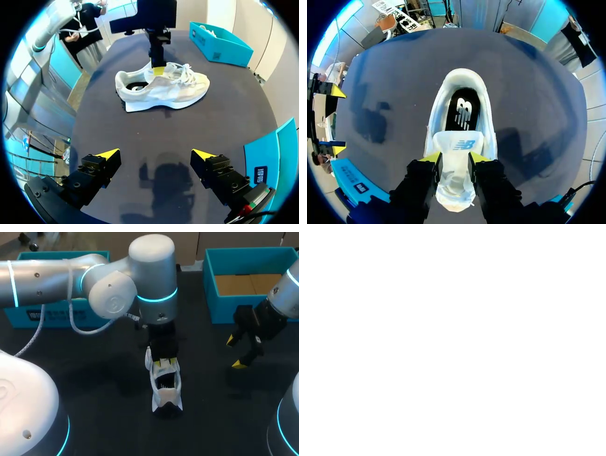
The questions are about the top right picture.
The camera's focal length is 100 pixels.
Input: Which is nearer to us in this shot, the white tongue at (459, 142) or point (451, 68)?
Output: The white tongue at (459, 142).
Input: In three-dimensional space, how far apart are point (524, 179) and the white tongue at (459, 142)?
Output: 0.251 meters.
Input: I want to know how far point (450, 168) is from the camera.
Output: 0.117 meters.
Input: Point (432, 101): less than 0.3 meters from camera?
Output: Yes.
